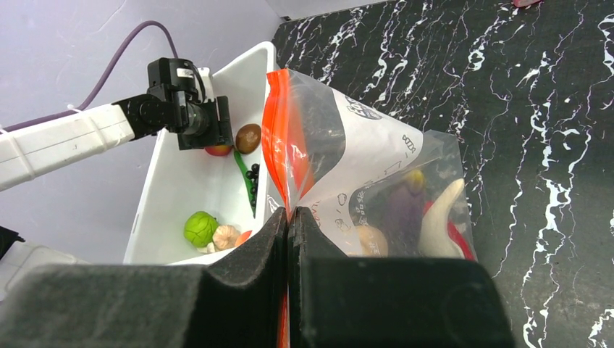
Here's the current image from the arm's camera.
How far off is the surface at 184,111 from the surface at 584,233 (cm)? A rough figure will do. Digits only.
=> 55
What's the range from the camera to the surface at 90,165 (cm)? A rough figure will do. Digits only.
=> 65
How far from the camera would you say the surface at 47,35 is (cm)? A rough figure will do. Digits only.
=> 56
Range to the surface at 584,233 (cm)? A rough figure will do. Digits only.
=> 33
What's the z-distance of the surface at 2,153 from the camera (cm)? A rough figure will do. Digits only.
=> 33
